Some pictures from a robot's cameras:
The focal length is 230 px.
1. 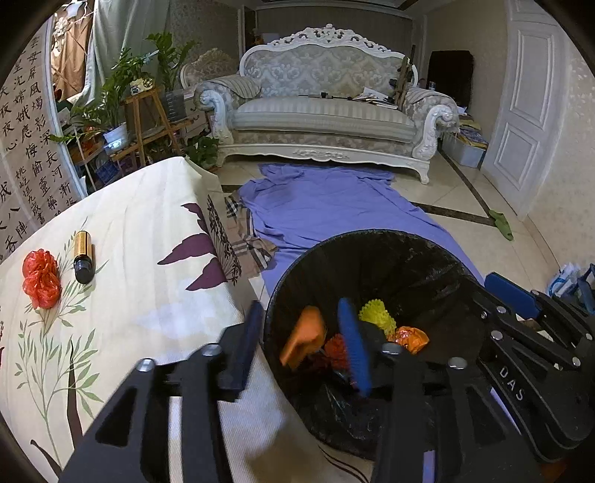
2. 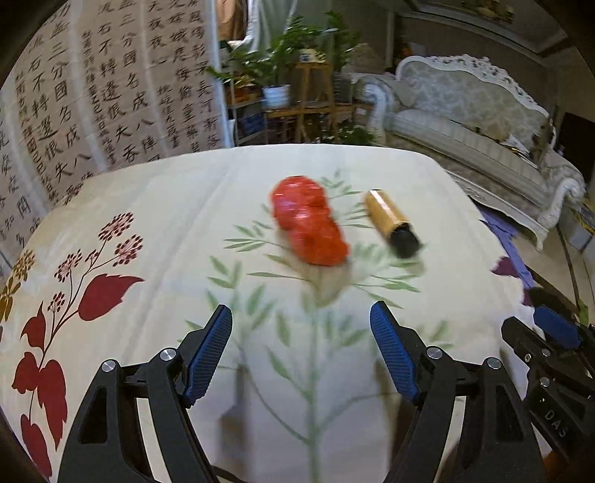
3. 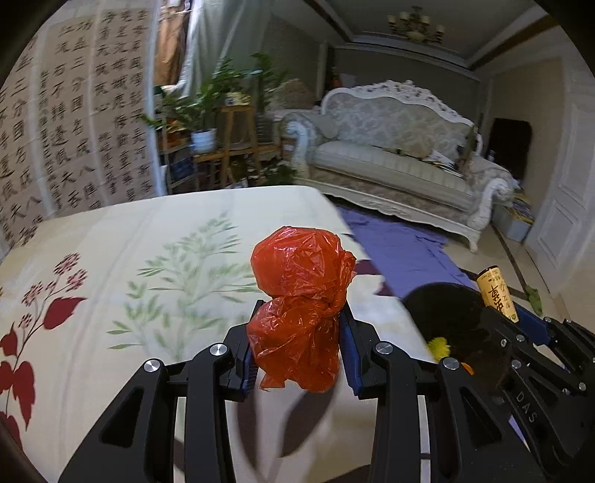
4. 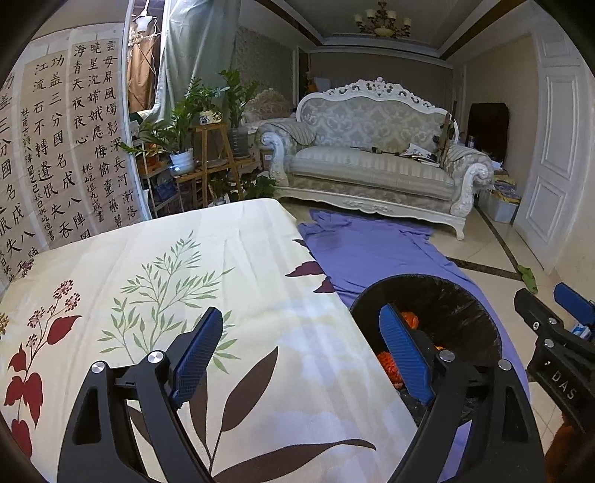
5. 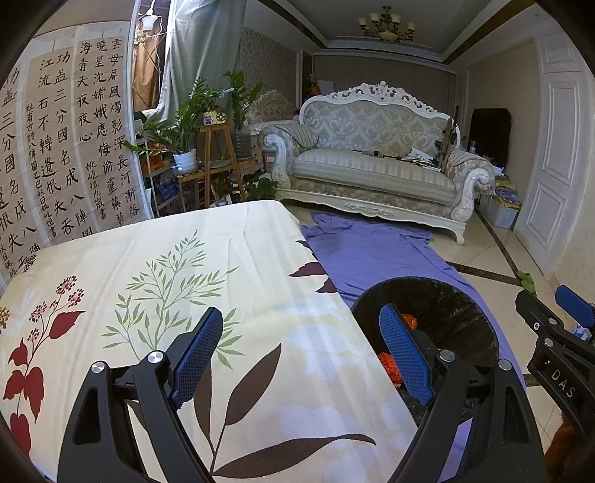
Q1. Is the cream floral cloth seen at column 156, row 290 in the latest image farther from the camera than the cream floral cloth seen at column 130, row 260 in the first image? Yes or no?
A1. Yes

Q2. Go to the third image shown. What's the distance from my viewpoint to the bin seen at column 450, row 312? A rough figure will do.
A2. Around 14 in

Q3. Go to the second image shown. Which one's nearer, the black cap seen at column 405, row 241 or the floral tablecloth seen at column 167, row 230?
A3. The black cap

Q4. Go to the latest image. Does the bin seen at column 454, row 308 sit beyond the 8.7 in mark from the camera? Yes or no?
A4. Yes

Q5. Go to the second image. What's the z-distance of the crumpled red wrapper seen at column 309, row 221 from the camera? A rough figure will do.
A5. Around 6 in

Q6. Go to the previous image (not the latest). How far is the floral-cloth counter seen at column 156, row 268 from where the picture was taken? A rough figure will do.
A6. Around 12 in

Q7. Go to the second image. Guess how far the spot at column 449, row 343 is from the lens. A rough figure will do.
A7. Around 5 in

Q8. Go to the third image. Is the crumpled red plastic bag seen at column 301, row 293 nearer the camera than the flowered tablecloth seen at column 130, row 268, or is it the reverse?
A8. The crumpled red plastic bag

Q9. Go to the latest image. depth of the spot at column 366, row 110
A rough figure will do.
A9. Around 73 in

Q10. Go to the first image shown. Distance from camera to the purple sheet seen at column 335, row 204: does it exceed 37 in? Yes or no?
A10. Yes

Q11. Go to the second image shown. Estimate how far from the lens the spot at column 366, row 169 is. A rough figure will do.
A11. Around 11 in

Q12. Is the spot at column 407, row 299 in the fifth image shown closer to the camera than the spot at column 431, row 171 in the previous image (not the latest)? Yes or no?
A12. Yes

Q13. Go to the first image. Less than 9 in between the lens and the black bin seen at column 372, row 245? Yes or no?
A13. No

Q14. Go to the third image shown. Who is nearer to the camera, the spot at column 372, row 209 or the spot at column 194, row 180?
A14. The spot at column 194, row 180

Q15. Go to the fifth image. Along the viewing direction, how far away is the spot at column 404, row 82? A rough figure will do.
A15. Around 147 in

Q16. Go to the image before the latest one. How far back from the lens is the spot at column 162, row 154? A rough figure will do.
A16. Around 50 in

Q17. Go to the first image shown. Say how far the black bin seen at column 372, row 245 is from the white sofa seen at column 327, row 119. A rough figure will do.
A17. Around 51 in

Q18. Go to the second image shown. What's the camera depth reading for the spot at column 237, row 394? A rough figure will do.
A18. Around 4 in

